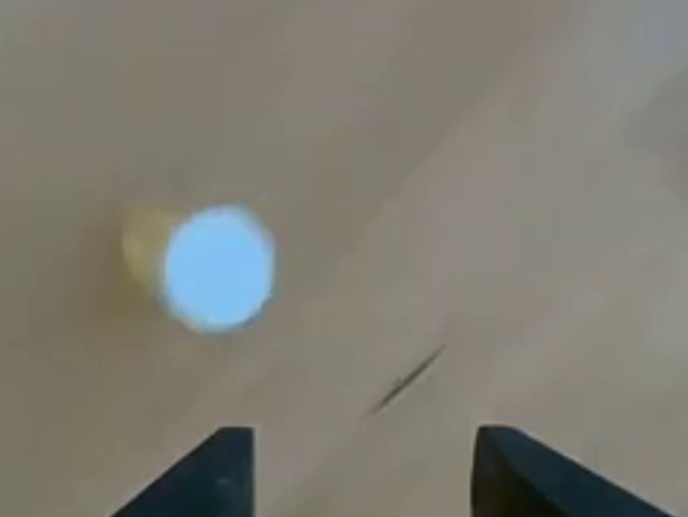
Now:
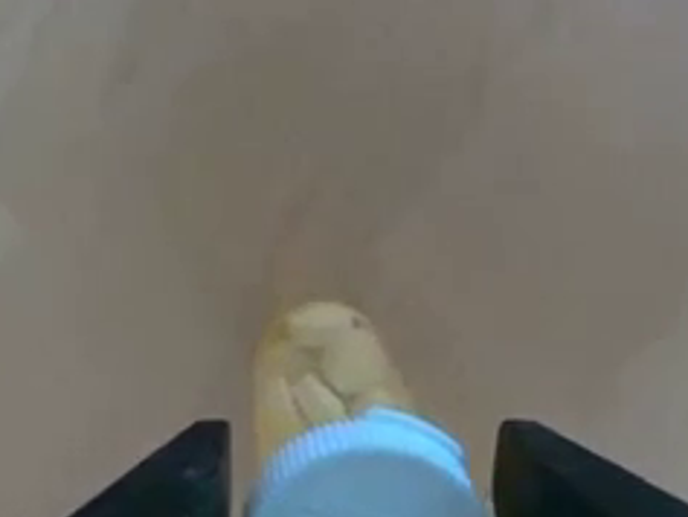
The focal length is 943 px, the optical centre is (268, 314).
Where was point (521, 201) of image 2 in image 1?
[275, 150]
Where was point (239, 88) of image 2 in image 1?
[135, 53]
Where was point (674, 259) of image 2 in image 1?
[349, 199]
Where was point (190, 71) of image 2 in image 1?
[109, 37]
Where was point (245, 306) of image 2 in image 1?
[116, 182]
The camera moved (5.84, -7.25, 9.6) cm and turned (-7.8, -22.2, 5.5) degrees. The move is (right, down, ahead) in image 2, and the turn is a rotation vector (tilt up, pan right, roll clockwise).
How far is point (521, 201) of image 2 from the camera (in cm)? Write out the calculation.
In image 1: (275, 150)
Lens distortion: small
Without the rotation = (275, 150) rotated by (7.8, 22.2, -5.5) degrees = (643, -26)
Disparity in y = -26 - 201 = -227 px
Pixels from centre = -26 - 314 = -340 px
Depth = (focal length * move down - pixels from centre * move ahead) / disparity = (943 * (-7.25) - (-340) * 9.6) / (-227) = (-6836.75 - (-3264)) / (-227) = -3572.75 / (-227) = 15.7 cm
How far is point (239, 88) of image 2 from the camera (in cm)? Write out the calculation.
In image 1: (135, 53)
Lens distortion: small
Without the rotation = (135, 53) rotated by (7.8, 22.2, -5.5) degrees = (475, -102)
Disparity in x = 475 - 239 = 236 px
Pixels from centre = 475 - 268 = 207 px
Depth = (focal length * move right - pixels from centre * move ahead) / disparity = (943 * 5.84 - 207 * 9.6) / 236 = (5507.12 - 1987.2) / 236 = 3519.92 / 236 = 14.9 cm
